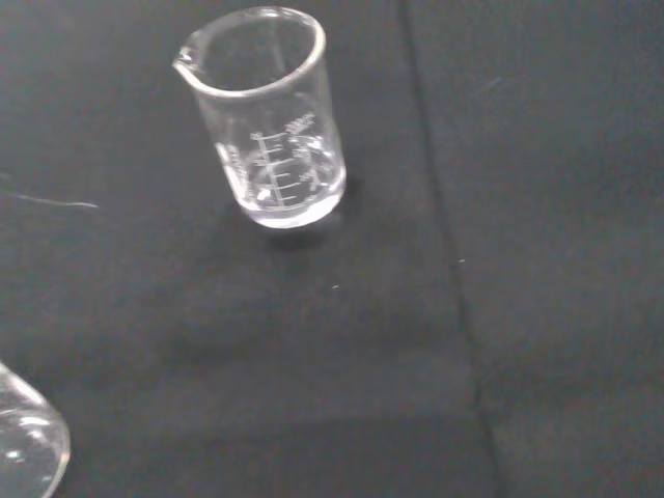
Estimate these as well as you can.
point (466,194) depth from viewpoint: 34.9 centimeters
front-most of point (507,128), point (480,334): point (480,334)
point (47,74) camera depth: 47.8 centimeters
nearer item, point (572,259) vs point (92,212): point (572,259)
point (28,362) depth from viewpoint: 32.5 centimeters
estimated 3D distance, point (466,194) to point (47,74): 33.1 centimeters
